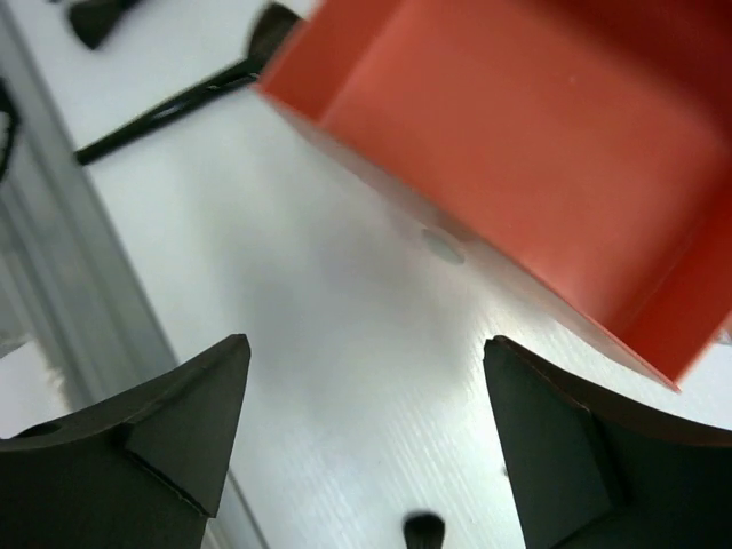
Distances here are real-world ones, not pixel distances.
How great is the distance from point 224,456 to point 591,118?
0.682 ft

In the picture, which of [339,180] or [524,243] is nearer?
[524,243]

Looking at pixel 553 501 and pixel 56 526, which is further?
pixel 553 501

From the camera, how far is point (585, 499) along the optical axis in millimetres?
82

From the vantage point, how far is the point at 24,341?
1.037 feet

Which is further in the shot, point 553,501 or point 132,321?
point 132,321

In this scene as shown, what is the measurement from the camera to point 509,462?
12.6cm

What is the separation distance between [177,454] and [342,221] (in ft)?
0.714

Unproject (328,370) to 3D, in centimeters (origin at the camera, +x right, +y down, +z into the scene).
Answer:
(-3.0, 5.9, 29.4)

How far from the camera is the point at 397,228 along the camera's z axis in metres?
0.293

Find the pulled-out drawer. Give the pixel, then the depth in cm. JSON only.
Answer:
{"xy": [538, 150], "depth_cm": 21.1}

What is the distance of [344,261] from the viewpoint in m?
0.296

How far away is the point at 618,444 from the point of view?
0.232 feet

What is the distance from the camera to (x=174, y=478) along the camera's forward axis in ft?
0.305

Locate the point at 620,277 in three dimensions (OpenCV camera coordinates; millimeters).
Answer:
(113, -1, 205)

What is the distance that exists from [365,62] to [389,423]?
0.211m

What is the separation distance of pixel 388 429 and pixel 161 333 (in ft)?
0.549

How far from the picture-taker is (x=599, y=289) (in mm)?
206
